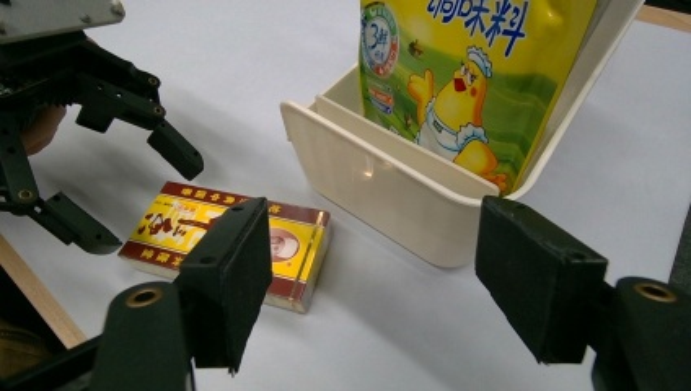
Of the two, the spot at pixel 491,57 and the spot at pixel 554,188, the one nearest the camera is the spot at pixel 491,57.
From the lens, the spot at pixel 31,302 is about 22.9cm away.
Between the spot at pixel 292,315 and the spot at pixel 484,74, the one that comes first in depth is the spot at pixel 484,74.
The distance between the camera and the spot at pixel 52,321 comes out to 22.0cm.
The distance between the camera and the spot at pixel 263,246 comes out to 9.1cm.
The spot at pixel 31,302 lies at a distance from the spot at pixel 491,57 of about 30.5cm.
